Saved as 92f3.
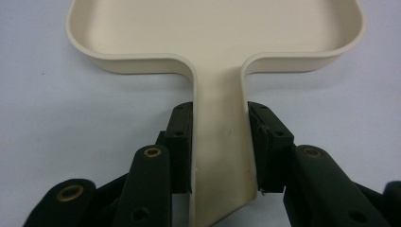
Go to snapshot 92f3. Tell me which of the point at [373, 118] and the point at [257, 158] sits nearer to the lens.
The point at [257, 158].
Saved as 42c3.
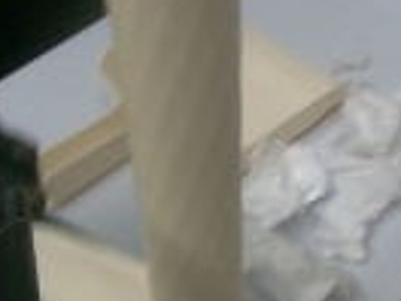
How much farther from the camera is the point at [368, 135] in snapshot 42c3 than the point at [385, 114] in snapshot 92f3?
22.0 cm.
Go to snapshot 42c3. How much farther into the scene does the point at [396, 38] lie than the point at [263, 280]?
9.4 cm.
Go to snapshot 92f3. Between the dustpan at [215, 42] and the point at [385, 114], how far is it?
10.7 cm.
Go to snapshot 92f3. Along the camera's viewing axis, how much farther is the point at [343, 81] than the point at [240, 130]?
2.6 cm.
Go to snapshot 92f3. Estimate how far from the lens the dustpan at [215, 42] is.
13.1 cm.
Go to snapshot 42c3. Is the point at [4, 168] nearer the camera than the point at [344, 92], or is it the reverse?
The point at [4, 168].
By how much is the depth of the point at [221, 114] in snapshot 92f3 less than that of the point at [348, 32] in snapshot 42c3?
31.5 cm.
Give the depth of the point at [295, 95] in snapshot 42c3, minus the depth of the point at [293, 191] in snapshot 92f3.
32.2 cm.
